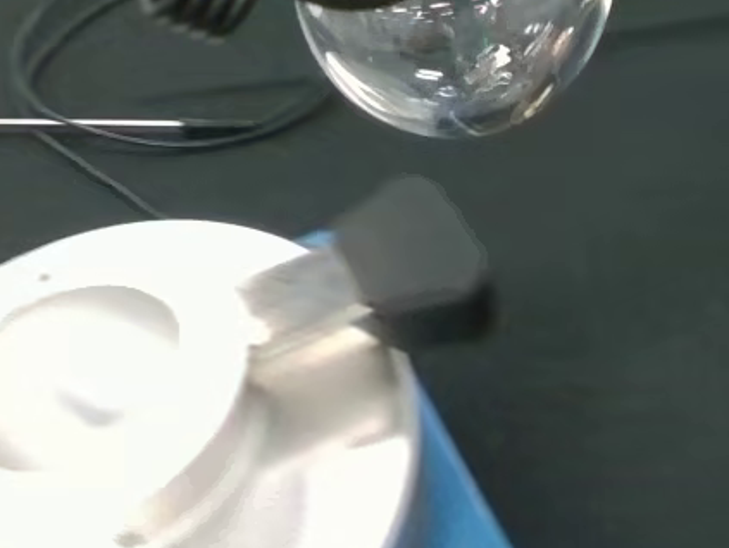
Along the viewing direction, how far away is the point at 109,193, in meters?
0.46 meters.
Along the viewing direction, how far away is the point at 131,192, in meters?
0.46 meters.
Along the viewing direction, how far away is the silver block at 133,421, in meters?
0.23 meters.
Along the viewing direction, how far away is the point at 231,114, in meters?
0.48 meters.
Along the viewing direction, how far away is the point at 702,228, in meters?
0.41 meters.
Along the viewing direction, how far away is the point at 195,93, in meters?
0.50 meters.
